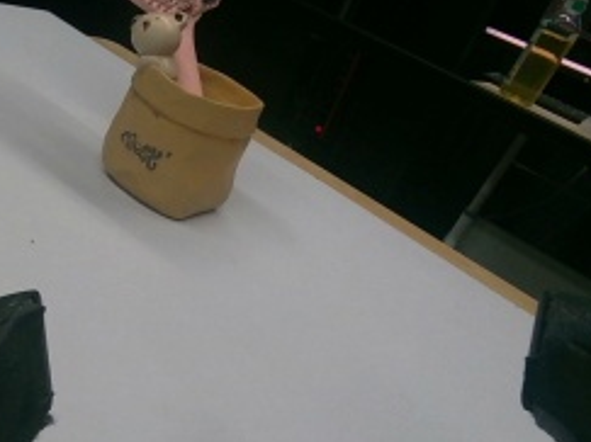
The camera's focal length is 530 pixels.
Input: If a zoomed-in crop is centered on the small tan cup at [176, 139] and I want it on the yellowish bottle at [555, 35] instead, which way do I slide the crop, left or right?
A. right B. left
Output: A.
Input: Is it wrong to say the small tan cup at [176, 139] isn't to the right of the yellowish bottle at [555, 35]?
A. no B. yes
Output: A.
